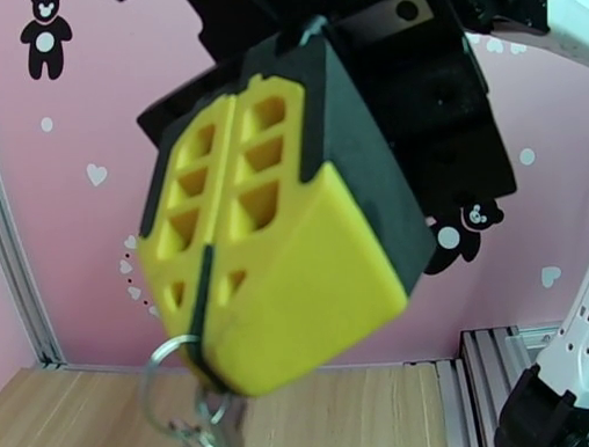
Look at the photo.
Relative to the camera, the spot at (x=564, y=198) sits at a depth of 61 cm.
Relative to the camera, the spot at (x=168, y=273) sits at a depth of 9 cm.
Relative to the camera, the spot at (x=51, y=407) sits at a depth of 63 cm.
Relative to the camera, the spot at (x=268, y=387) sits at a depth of 8 cm.
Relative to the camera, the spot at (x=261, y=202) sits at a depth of 9 cm.
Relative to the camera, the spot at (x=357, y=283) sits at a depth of 9 cm.
